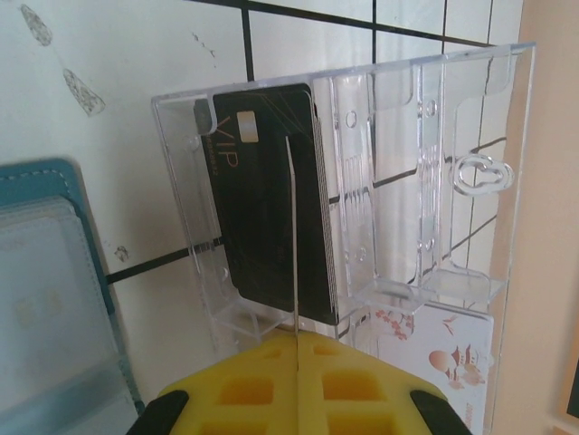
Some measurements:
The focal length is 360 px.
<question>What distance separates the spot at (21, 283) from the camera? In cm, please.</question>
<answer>10.4 cm</answer>
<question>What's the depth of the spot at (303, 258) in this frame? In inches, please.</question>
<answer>5.4 in</answer>
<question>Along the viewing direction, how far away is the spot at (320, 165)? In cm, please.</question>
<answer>11.9 cm</answer>
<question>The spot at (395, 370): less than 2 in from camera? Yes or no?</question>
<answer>No</answer>
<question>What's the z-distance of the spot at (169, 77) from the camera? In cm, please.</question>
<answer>13.4 cm</answer>
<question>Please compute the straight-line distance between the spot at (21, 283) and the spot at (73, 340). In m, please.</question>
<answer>0.026 m</answer>
